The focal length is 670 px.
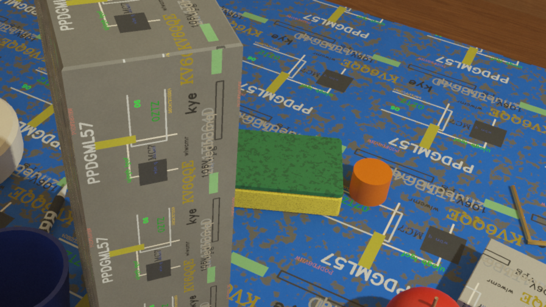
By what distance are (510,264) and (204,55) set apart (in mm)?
396

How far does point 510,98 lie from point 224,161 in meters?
0.571

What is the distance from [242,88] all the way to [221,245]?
0.452m

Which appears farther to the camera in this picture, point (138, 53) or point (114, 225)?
point (114, 225)

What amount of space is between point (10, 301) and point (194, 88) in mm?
299

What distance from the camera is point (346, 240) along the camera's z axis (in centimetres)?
57.0

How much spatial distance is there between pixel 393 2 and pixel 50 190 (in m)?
2.078

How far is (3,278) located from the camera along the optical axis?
1.433ft

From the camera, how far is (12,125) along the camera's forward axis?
0.593 meters

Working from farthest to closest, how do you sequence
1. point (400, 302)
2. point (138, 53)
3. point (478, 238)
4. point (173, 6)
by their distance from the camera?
1. point (478, 238)
2. point (400, 302)
3. point (173, 6)
4. point (138, 53)

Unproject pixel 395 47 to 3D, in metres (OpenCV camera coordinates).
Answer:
(0.146, -0.127, 0.802)

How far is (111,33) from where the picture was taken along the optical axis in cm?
21.4

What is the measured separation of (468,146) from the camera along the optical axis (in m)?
0.675

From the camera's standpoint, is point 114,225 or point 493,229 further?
point 493,229

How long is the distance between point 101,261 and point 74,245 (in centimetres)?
30.2

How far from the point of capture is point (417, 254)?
56.4cm

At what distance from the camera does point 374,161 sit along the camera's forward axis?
607 mm

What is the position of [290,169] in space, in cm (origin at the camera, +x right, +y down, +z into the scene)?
(1.6, 1.4, 58.7)

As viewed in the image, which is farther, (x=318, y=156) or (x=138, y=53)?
(x=318, y=156)

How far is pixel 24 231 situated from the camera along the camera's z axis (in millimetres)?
419

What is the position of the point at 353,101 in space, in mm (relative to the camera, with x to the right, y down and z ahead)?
(85, -55, 716)

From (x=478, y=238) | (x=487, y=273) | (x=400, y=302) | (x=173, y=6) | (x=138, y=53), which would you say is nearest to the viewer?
(x=138, y=53)

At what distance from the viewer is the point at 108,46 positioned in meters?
0.209
